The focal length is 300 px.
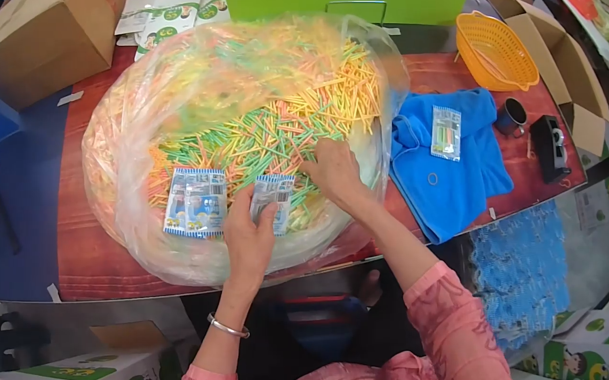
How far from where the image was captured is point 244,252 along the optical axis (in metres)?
0.37

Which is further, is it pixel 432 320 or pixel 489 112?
pixel 489 112

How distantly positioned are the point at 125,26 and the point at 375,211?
0.75m

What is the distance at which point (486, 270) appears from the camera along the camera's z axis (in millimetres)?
545

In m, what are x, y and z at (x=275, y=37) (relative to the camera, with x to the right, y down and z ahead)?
(-0.049, -0.302, 0.527)

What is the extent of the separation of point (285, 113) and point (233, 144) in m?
0.11

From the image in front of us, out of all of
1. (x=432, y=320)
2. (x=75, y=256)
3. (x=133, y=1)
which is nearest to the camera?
(x=432, y=320)

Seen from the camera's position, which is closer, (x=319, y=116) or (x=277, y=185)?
(x=277, y=185)

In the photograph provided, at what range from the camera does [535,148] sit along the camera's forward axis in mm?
550

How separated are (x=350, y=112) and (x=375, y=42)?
0.16 m

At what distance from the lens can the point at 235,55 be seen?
490 mm

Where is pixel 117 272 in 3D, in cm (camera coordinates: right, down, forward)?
(-34.5, 15.9, 45.8)

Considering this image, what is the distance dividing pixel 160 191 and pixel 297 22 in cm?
44.3

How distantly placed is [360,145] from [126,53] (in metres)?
0.63

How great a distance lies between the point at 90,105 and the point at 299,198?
56.0cm

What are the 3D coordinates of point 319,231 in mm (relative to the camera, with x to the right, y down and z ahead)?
(23, 61, 434)

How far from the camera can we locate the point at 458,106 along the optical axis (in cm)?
54.8

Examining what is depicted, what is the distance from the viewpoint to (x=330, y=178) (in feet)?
1.32

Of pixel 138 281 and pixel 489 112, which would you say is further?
pixel 489 112

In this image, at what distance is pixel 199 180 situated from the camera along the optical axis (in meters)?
0.44

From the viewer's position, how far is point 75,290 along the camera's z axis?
1.463 feet

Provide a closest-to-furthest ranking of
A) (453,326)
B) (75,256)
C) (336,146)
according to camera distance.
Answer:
1. (453,326)
2. (336,146)
3. (75,256)

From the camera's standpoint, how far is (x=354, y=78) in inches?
21.03
